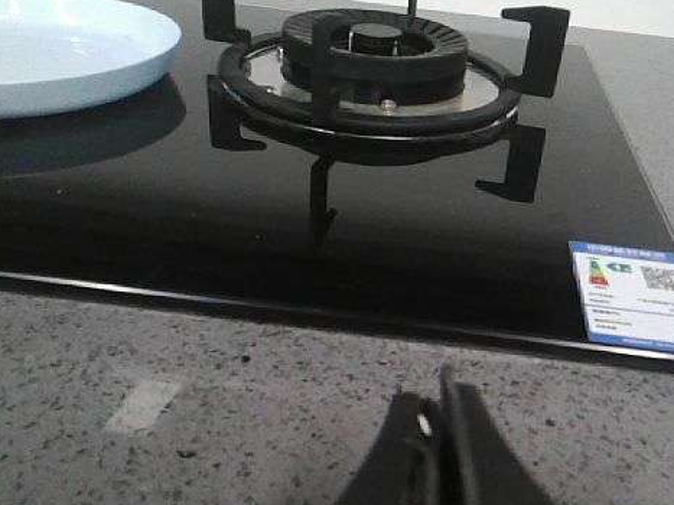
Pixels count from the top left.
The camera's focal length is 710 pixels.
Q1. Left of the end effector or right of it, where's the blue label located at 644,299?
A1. Right

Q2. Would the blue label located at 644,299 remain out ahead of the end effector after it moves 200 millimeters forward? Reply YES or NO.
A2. NO

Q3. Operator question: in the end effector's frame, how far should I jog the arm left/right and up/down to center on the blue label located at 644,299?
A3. 75 millimeters to the right; 35 millimeters down

